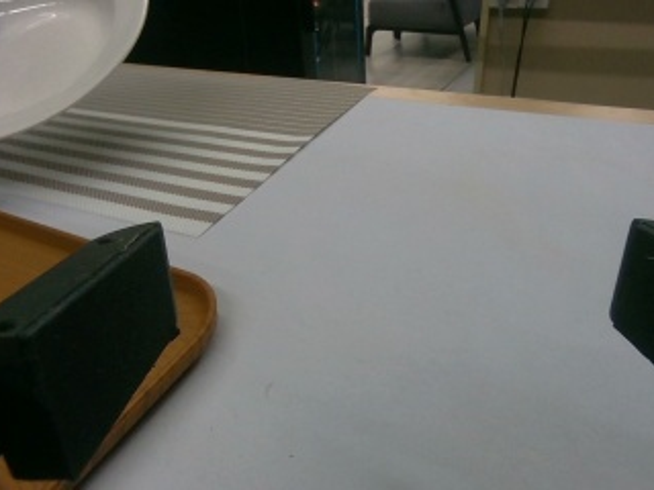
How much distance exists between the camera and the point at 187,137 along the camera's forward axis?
1.306ft

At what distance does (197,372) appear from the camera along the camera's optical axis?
0.614ft

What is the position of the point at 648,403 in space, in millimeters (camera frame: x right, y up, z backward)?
(116, -57, -150)

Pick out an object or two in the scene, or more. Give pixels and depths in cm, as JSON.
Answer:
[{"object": "lifted plate", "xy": [19, 62], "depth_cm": 37.2}]

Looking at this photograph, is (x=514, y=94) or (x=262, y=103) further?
(x=514, y=94)

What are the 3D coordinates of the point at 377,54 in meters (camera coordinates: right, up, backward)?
(0.401, 1.510, -3.479)

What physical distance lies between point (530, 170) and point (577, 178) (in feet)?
0.10

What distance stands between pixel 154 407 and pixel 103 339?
122 mm

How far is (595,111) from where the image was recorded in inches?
16.65

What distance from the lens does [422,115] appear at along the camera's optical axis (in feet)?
1.31

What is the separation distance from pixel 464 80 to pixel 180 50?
1.97 meters

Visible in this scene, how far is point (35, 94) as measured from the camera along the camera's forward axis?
357mm

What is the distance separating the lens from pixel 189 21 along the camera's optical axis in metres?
1.33

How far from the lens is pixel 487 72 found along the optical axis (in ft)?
4.72

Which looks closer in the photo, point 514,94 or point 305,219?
point 305,219

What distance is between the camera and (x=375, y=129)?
382 millimetres

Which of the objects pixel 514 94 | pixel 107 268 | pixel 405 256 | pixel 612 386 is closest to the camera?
pixel 107 268

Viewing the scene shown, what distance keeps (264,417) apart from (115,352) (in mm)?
107
